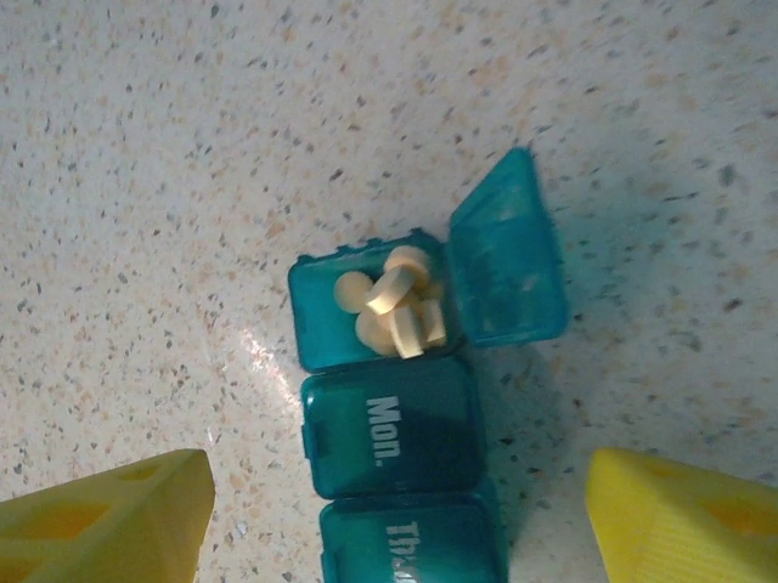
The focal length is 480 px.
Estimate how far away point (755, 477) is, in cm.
10.3
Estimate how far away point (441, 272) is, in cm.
10.8
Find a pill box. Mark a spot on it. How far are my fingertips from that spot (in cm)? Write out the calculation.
Where the fingertips would meet: pixel (397, 472), depth ≈ 9.3 cm
Pill box: pixel (428, 537), depth ≈ 10.7 cm
Forward = object depth - fingertip depth = 10.7 - 9.3 = 1.4 cm
Right of the fingertips ≈ 0.7 cm
Down from the fingertips ≈ 2.0 cm
Distance = √(forward² + right² + down²) = √(1.4² + 0.7² + 2.0²) = 2.5 cm
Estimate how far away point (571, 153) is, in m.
0.118
